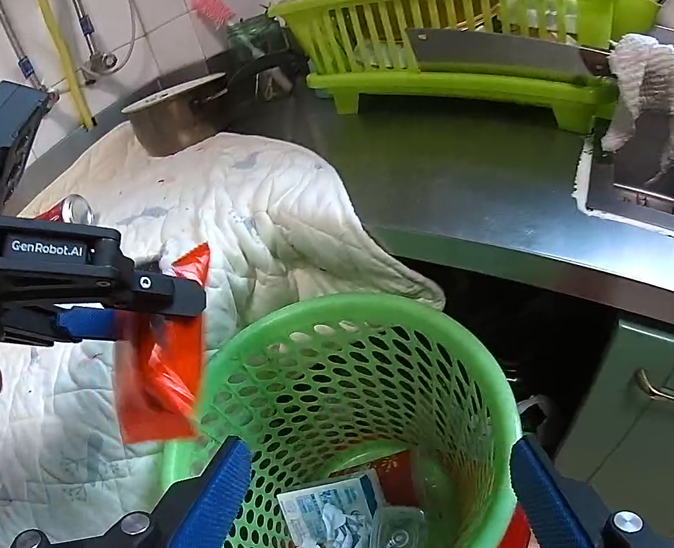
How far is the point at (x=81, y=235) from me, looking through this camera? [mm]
~127mm

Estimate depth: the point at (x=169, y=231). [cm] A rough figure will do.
~39cm

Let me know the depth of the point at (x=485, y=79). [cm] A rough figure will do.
~38cm

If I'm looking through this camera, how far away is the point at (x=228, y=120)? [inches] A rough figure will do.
~25in

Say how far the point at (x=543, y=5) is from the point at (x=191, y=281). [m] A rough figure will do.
~0.39m

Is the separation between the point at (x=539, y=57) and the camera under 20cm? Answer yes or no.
No

